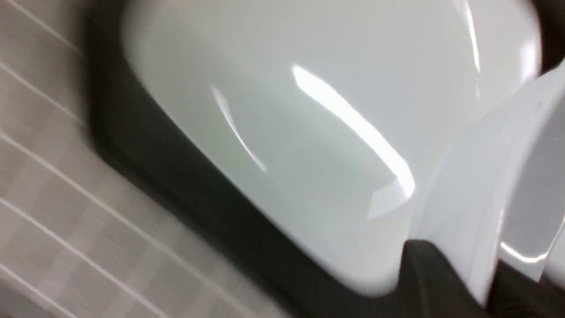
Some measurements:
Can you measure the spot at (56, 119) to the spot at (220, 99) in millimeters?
Roughly 118 millimeters

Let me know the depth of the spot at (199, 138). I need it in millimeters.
Roughly 302 millimeters

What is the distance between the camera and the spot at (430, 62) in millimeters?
Roughly 322 millimeters

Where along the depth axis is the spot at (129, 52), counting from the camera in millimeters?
Roughly 289 millimeters

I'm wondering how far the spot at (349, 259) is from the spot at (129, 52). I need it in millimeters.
Roughly 227 millimeters

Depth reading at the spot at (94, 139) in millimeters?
Roughly 295 millimeters

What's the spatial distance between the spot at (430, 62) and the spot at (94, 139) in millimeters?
Roughly 265 millimeters

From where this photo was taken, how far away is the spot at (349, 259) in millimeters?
Roughly 318 millimeters

